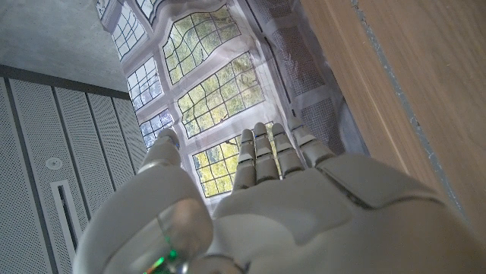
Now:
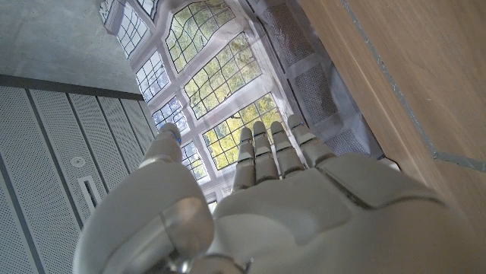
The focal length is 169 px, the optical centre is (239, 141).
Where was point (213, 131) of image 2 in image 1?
[204, 154]
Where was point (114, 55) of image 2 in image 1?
[109, 53]
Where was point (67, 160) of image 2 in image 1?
[42, 161]
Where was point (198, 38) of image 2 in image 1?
[198, 51]
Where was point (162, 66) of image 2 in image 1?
[157, 75]
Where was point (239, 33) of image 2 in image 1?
[244, 52]
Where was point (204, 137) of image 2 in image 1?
[194, 159]
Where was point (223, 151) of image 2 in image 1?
[214, 177]
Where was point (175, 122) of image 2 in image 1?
hidden
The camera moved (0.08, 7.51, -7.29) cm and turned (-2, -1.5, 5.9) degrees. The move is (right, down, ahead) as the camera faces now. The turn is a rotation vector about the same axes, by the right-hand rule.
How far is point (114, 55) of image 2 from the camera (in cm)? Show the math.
In image 1: (109, 53)
Lens distortion: small, but non-square pixels can throw off triangulation
Depth by eye ≈ 129.9 cm
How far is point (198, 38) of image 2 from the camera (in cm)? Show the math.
In image 1: (198, 51)
Lens distortion: small, but non-square pixels can throw off triangulation
Depth by eye ≈ 68.3 cm
